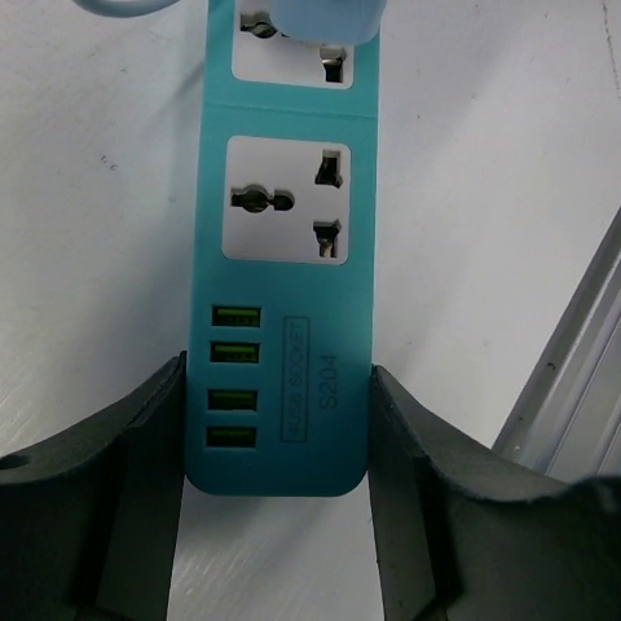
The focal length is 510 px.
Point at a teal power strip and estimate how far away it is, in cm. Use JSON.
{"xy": [283, 252], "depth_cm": 13.3}
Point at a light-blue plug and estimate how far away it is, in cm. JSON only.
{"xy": [349, 22], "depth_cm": 11.4}
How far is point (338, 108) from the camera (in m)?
0.137
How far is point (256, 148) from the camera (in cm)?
13.4
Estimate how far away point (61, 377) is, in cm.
14.5
